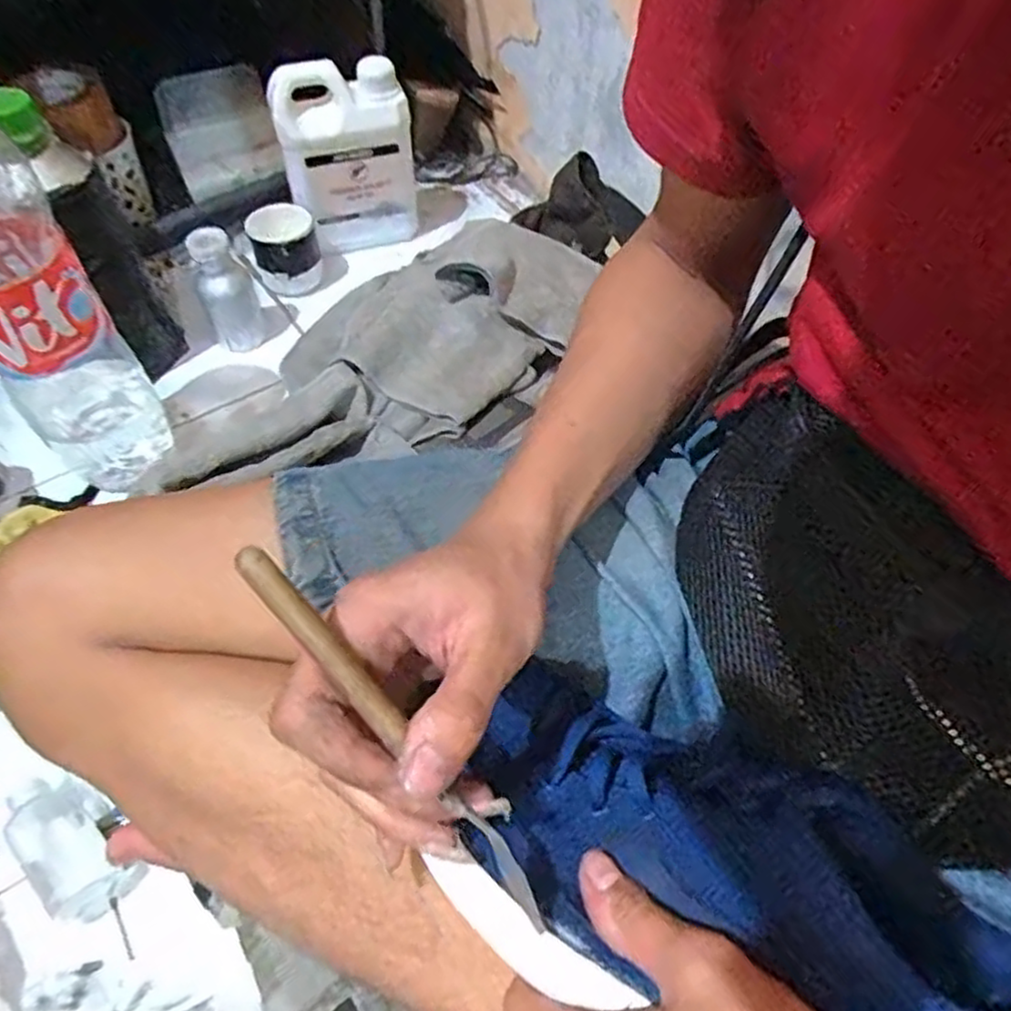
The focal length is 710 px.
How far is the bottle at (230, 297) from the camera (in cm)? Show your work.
Edges: (205, 227), (247, 352)
True size parallel to the image plane: about 12.1 cm
Size in pixels = sqrt((247 - 205)^2 + (352 - 227)^2) = 132 px
Distance from the camera = focal length * true size / size in pixels = 710 * 12.1 / 132 = 65.1 cm
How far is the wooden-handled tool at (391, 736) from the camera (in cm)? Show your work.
Edges: (236, 556), (547, 927)
True size parallel to the image plane: about 15.3 cm
Size in pixels = sqrt((547 - 236)^2 + (927 - 556)^2) = 484 px
Distance from the camera = focal length * true size / size in pixels = 710 * 15.3 / 484 = 22.4 cm
